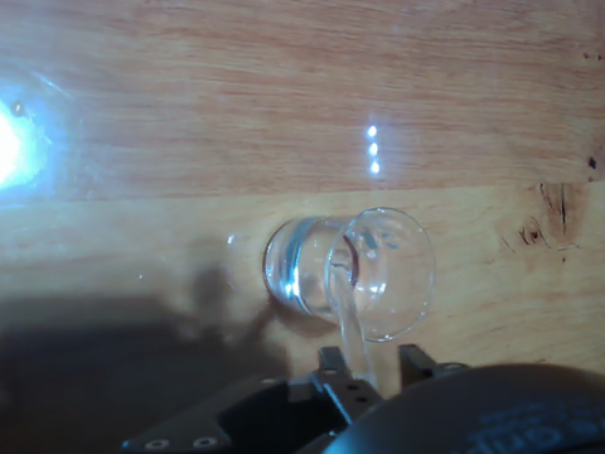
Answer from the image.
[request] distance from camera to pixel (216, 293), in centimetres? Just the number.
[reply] 35.8
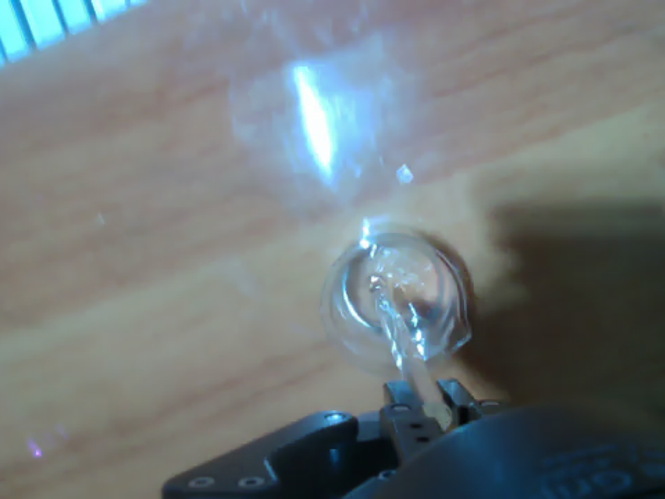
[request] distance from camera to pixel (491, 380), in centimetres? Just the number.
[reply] 40.0
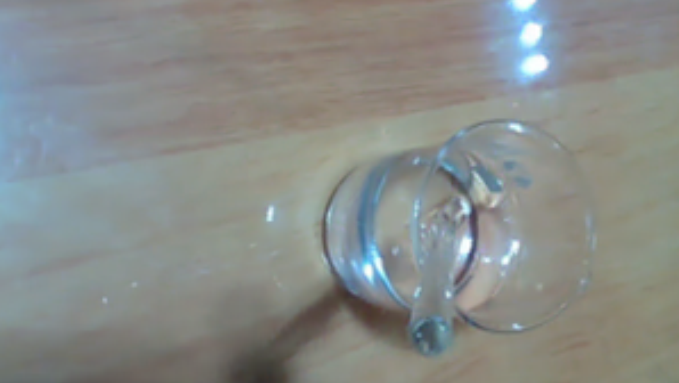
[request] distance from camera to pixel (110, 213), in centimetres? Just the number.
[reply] 38.7
